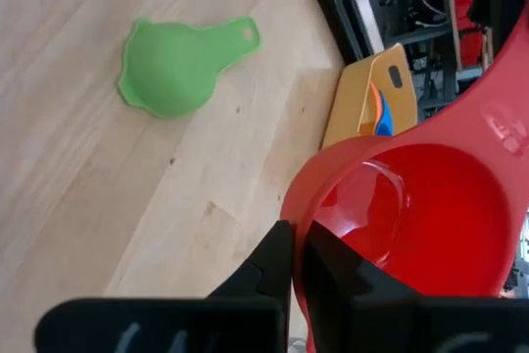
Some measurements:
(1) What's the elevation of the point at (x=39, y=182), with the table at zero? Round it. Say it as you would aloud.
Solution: Zero inches.
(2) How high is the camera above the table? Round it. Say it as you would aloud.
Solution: Seven inches.
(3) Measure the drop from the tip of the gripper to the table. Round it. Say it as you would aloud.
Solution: Five inches.
